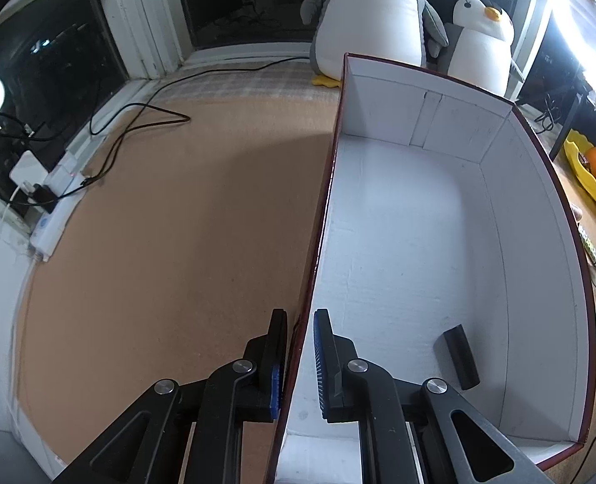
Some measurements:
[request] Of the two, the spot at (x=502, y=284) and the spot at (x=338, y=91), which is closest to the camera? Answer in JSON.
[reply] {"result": "spot at (x=502, y=284)"}
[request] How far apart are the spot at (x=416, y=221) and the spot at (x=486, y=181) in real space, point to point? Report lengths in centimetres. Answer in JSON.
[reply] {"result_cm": 12.9}
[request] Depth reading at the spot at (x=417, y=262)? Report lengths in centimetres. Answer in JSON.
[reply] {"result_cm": 19.9}
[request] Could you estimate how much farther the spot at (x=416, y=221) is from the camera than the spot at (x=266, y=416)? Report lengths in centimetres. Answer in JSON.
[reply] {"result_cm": 15.2}
